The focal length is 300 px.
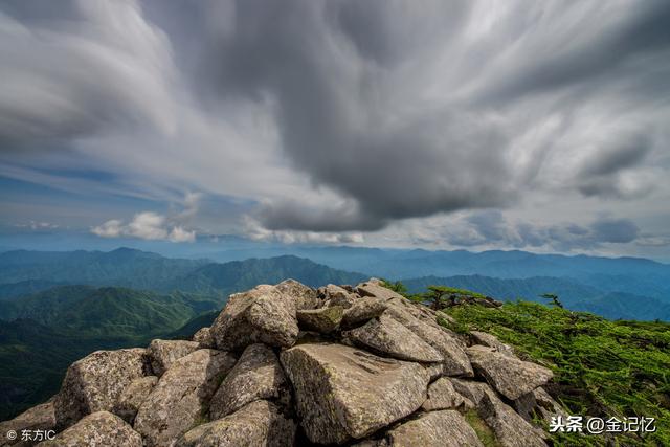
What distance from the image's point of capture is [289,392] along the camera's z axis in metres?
13.1

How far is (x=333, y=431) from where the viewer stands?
10344mm

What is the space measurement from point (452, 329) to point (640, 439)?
917 centimetres

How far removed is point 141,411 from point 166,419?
1183mm

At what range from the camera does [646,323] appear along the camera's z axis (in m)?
24.5

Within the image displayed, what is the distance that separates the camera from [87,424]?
11.7 metres

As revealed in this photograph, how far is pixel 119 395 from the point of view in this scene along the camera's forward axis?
14727mm

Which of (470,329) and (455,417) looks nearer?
(455,417)

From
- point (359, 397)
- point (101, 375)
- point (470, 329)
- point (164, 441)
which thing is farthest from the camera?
point (470, 329)

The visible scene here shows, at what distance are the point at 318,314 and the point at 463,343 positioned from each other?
31.8 feet

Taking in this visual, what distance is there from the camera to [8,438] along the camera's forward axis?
14109 millimetres

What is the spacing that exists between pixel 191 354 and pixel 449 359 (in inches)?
531

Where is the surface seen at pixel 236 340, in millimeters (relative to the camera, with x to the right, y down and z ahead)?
(-5424, 6428, 16562)

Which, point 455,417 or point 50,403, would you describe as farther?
point 50,403

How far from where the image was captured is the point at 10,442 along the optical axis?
13883mm

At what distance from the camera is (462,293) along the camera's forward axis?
2703 centimetres

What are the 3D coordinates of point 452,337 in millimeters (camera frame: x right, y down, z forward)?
(7018, 6799, 18000)

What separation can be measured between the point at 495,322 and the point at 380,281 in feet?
34.3

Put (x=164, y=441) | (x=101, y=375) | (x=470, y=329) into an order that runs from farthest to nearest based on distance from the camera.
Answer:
(x=470, y=329)
(x=101, y=375)
(x=164, y=441)

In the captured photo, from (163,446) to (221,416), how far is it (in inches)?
101

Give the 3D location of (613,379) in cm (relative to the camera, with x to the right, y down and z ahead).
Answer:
(1341, 750, 1452)

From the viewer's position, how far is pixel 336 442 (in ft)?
33.3

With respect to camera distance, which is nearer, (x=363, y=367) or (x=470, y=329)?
(x=363, y=367)
